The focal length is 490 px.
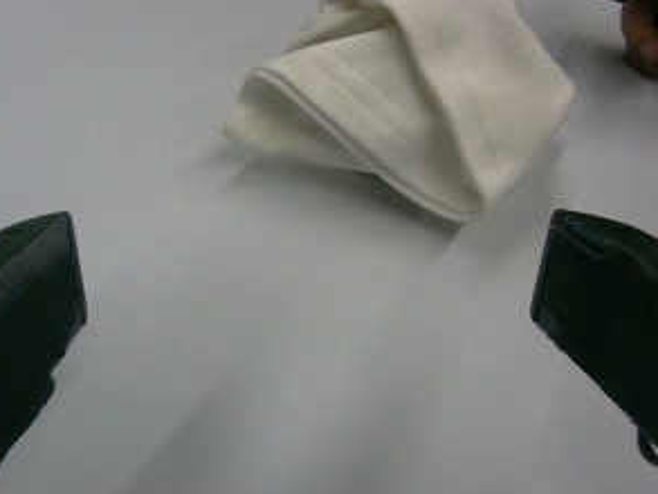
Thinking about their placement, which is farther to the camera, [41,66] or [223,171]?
[41,66]

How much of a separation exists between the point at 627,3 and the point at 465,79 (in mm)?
268

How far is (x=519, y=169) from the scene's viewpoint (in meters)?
0.18

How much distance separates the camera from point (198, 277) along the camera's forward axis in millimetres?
154

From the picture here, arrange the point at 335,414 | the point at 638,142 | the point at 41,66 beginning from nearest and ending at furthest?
the point at 335,414 → the point at 41,66 → the point at 638,142

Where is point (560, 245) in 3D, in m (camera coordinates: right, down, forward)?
(0.039, 0.000, 0.088)

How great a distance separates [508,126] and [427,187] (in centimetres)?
3.3

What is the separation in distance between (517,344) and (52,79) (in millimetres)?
228

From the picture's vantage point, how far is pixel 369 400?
0.14 meters

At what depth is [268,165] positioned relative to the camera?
0.21 meters

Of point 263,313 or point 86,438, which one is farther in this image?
point 263,313

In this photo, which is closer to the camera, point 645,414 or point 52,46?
point 645,414

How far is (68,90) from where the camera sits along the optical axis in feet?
0.70

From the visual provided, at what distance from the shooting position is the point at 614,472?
0.459 ft

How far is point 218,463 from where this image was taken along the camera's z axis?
4.53 inches

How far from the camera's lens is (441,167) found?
17.7 cm

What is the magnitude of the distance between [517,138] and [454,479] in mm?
112

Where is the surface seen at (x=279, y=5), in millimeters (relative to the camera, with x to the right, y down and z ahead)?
(-36, -171, 343)

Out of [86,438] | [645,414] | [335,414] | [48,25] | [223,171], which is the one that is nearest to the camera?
[645,414]

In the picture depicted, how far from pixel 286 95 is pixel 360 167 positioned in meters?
0.04

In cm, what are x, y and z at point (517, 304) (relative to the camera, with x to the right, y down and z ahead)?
(6.5, 2.0, 17.8)

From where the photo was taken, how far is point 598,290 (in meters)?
0.08

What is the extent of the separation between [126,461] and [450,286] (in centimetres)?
11.8
